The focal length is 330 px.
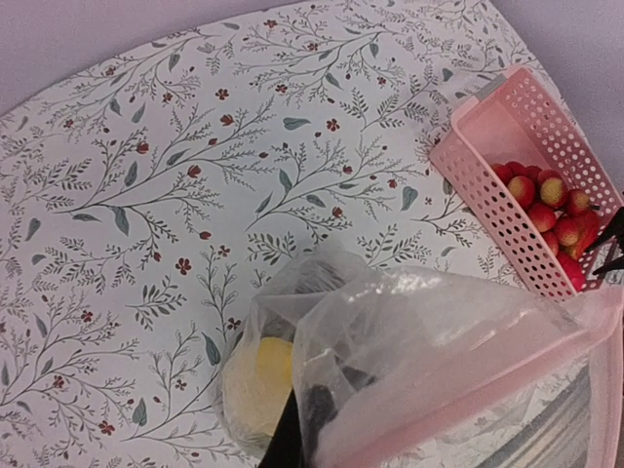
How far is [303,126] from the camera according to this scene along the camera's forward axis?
383mm

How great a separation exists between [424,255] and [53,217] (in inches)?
17.43

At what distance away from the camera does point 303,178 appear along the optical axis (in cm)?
36.7

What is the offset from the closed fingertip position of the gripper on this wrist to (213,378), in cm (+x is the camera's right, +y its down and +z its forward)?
(-9.8, 9.9, 21.2)

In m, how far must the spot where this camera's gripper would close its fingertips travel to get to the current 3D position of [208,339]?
0.25

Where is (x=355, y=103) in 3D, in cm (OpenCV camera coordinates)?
(5.9, -16.0, 40.1)

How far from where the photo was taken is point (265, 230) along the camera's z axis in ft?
1.14

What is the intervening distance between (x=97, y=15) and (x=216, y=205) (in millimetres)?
308

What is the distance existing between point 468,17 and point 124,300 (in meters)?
0.71

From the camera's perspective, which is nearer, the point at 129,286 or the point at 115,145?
the point at 129,286

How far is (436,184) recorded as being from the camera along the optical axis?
389 millimetres

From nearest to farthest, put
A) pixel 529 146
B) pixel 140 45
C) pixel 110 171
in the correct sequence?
pixel 110 171, pixel 140 45, pixel 529 146

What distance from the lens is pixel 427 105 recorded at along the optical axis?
1.371 feet

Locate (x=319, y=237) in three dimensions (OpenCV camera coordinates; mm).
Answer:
(11, 8, 354)

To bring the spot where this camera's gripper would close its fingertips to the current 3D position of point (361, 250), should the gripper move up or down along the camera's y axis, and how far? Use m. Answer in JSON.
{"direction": "up", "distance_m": 0.030}

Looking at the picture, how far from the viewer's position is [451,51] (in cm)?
45.6

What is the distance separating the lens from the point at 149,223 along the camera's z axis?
332mm

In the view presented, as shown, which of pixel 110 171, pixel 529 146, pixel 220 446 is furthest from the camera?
pixel 529 146

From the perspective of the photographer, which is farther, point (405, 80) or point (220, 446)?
point (405, 80)

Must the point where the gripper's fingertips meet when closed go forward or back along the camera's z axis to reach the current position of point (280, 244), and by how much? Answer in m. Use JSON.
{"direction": "forward", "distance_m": 0.253}

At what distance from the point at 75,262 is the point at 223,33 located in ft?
1.17

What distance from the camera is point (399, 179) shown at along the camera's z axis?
383mm

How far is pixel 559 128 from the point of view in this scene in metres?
0.37

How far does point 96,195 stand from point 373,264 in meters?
0.33

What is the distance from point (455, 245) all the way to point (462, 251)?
0.039 ft

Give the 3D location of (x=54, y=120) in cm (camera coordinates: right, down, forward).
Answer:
(-34.4, -14.8, 34.2)

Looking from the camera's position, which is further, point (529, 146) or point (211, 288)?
point (529, 146)
